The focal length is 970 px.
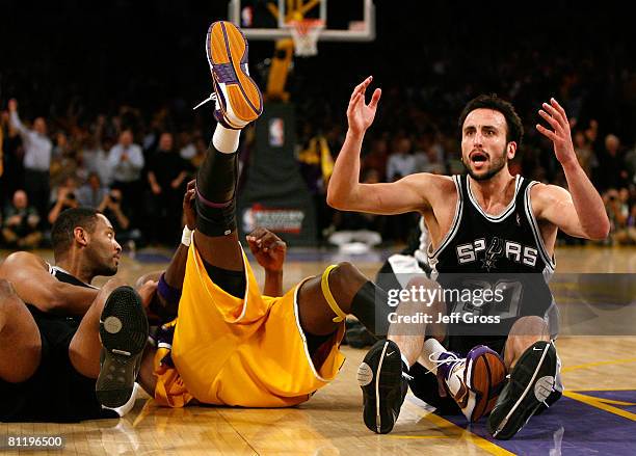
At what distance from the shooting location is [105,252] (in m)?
5.02

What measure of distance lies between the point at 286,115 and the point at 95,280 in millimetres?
5030

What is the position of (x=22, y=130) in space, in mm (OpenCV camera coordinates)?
(-4326, -1429, 14164)

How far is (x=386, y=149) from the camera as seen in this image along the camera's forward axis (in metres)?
16.6

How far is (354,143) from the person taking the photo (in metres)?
4.39

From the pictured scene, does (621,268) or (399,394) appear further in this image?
(621,268)

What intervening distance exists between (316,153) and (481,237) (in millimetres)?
11203

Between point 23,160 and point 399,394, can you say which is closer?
point 399,394

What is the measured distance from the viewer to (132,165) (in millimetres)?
14500

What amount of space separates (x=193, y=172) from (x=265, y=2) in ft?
9.19

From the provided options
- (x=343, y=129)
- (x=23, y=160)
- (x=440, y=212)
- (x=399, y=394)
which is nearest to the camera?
(x=399, y=394)

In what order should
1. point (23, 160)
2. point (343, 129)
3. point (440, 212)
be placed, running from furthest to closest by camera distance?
point (343, 129)
point (23, 160)
point (440, 212)

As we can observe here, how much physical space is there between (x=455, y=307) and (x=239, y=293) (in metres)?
1.06

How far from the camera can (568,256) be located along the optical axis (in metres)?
13.6

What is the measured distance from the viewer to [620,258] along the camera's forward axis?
13.4m

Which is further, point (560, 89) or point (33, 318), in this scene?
point (560, 89)

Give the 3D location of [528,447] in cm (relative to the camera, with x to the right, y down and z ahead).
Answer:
(87, 91, 401)

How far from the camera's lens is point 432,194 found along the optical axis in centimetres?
482

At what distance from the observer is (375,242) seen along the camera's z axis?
49.1 ft

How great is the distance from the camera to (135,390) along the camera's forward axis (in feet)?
16.2

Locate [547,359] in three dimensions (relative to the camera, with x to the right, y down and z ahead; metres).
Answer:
(0.96, 0.55, 4.05)

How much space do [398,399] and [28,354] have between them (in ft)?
5.46

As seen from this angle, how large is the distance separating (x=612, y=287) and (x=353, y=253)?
4804 mm
